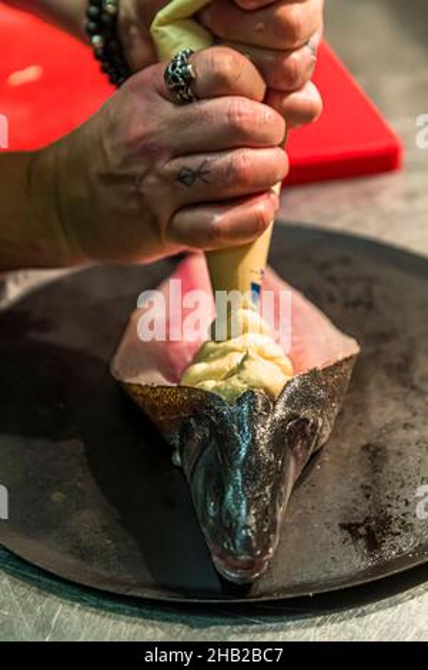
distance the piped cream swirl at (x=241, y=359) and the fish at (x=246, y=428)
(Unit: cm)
approx. 5.5cm

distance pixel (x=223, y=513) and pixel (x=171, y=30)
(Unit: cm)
approx. 24.3cm

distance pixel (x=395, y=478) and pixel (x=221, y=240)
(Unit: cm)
approx. 14.8cm

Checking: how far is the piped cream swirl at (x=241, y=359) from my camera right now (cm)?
approx. 73.2cm

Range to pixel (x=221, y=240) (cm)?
approx. 72.2cm

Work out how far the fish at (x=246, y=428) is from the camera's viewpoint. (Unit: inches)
approx. 27.1in

